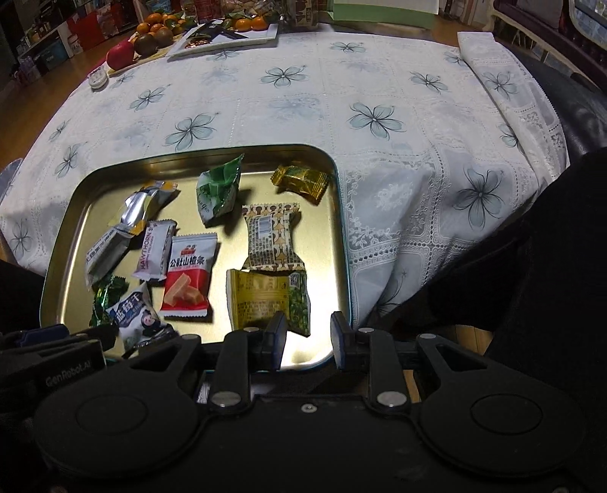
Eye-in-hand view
Camera-to-white plate at 226,41 range? Use mm.
About 449 millimeters

camera to pixel 236,262 distance pls
Use mm.
About 243 millimeters

distance camera pixel 514,171
Use mm.
About 287 millimeters

Find the depth of the yellow-green packet at 264,300. Use mm.
About 202 millimeters

Can you tell how far the red apple at 119,55 is from the camera? Use mm.
About 433 millimeters

Pixel 242,108 is how far from the camera? Use mm.
About 356 millimeters

